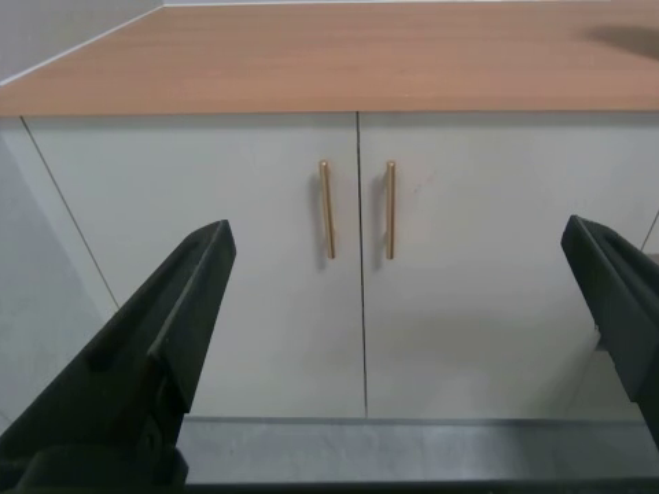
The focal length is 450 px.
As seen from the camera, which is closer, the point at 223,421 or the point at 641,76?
the point at 641,76

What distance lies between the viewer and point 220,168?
1.873 ft

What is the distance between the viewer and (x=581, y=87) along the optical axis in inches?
19.06

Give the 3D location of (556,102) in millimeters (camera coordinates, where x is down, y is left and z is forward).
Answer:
(-158, -247, 469)

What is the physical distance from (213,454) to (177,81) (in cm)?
77.8

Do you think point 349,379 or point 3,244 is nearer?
point 3,244

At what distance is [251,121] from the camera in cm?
52.6

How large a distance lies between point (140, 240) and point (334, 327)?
320mm

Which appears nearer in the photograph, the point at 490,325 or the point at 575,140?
the point at 575,140

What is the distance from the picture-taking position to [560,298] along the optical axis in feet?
2.181

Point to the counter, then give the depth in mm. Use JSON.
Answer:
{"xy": [341, 62], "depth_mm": 601}

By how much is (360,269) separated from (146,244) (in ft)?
1.012

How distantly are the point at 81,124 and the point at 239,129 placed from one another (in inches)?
7.47

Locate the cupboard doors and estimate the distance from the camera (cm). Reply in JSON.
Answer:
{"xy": [273, 261], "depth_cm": 66.0}

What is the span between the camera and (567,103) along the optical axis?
18.48 inches

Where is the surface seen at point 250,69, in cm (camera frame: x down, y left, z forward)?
(-23.2, 10.3, 59.6)

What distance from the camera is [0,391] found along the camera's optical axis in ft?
1.942

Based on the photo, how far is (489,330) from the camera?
0.721 m

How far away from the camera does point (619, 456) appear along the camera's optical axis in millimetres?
890
